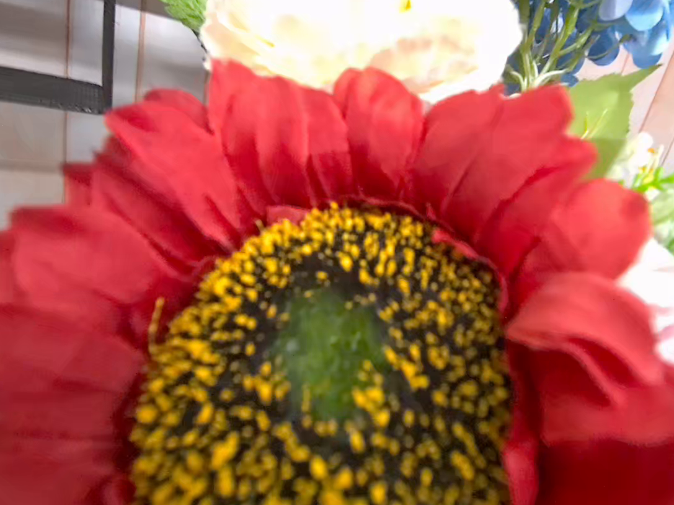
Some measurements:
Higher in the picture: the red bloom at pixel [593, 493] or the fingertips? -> the fingertips
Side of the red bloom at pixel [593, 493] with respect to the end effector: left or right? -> right
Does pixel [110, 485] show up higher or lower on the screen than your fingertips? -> lower
